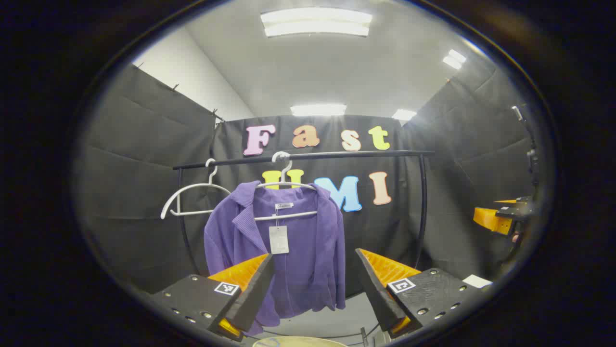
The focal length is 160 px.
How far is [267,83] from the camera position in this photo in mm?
2325

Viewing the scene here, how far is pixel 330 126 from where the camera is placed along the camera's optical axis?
53.70 inches

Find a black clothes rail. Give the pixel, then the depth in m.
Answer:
(308, 156), 0.439 m

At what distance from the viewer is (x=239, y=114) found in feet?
8.141

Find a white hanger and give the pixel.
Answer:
(287, 185)

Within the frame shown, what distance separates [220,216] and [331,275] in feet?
1.302

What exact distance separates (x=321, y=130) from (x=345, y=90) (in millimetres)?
2030

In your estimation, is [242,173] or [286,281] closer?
[286,281]

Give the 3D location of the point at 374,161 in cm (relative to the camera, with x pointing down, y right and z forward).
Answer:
(-13.6, 51.9, 110.9)

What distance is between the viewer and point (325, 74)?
2.133 m

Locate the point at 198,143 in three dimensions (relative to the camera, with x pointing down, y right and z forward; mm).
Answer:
(-332, -971, 1092)

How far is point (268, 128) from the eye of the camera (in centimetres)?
136.9

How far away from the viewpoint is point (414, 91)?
2.033 meters

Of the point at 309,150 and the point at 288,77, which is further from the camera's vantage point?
the point at 288,77

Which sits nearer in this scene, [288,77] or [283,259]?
[283,259]

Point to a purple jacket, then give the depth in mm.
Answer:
[301,257], 422 mm

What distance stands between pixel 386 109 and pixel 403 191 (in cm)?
303.2

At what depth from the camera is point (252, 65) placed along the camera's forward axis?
5.573 ft

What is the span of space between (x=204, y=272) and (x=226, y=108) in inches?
97.64

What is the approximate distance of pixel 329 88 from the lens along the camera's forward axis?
2.570 metres
